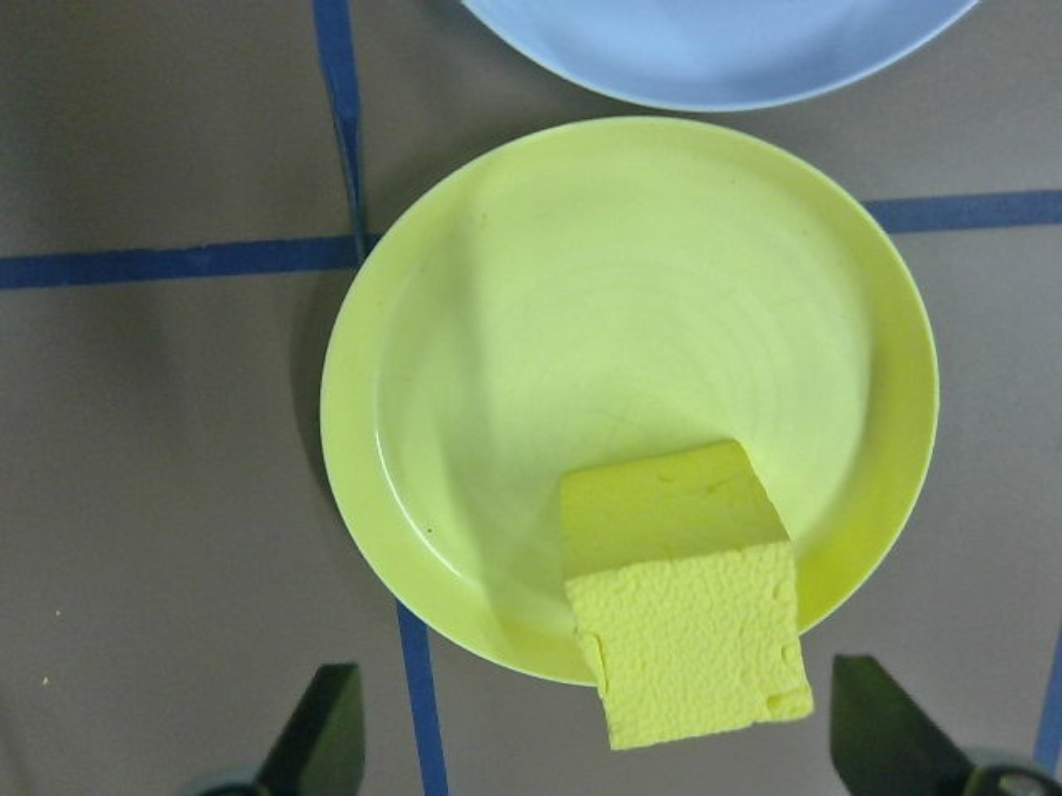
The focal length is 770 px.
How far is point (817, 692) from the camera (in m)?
0.294
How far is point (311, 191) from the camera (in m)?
0.237
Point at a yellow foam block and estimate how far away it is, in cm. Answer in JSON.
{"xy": [686, 592], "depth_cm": 20.1}
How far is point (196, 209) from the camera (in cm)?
24.0
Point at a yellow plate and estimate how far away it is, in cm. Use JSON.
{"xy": [629, 382], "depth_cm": 25.0}
